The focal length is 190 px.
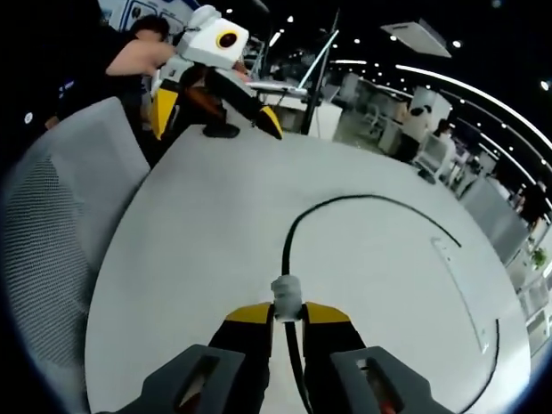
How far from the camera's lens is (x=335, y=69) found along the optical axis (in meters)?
4.199

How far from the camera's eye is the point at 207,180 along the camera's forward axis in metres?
0.306

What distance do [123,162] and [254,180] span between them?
24.7 centimetres

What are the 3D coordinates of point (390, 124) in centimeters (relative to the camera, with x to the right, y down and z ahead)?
(243.8, -180.2, 322.5)

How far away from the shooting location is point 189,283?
0.551 feet

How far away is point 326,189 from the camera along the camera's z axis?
14.10 inches

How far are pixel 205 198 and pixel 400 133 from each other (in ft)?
13.106

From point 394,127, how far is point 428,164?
5.388 feet

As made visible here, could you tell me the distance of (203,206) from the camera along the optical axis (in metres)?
0.257

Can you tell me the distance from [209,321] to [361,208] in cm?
31.1

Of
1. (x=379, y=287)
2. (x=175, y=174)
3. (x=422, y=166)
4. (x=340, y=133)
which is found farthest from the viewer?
(x=340, y=133)

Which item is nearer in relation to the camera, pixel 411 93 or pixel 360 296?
pixel 360 296

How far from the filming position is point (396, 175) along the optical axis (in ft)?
1.768

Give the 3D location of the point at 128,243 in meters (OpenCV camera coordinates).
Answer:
(-0.184, 0.044, 0.179)

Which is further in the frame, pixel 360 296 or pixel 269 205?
pixel 269 205

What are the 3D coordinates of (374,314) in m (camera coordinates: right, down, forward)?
(0.116, 0.127, 0.174)

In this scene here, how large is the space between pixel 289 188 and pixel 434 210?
0.465 metres

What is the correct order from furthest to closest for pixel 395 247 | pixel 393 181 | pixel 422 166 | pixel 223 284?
pixel 422 166, pixel 393 181, pixel 395 247, pixel 223 284

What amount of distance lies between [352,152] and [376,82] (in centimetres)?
562.3

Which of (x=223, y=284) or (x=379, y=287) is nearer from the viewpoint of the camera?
(x=223, y=284)

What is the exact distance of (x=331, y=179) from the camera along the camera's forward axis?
39.5 cm

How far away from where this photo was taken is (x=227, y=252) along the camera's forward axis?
0.209 meters

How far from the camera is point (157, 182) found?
0.277 m
